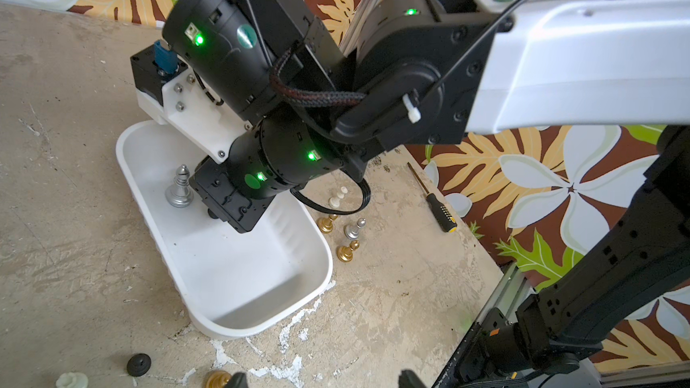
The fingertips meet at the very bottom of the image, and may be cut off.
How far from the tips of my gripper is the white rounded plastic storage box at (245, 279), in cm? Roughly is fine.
Around 25 cm to the white rounded plastic storage box.
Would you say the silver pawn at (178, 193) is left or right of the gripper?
left
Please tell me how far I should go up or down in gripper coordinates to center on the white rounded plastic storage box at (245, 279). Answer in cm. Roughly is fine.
For the arm to point straight at the white rounded plastic storage box at (245, 279), its up/down shift in the tool frame is 10 cm down.
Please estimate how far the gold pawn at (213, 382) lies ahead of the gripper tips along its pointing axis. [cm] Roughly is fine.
10 cm ahead.
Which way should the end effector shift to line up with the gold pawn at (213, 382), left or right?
Left for the gold pawn at (213, 382).
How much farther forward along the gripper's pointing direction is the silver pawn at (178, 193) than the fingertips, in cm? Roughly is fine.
24 cm from the fingertips.
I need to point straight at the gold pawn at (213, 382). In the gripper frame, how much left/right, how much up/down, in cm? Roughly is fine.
The in-plane displacement from the gripper axis to the gold pawn at (213, 382) amounts to 10 cm left and 14 cm down.
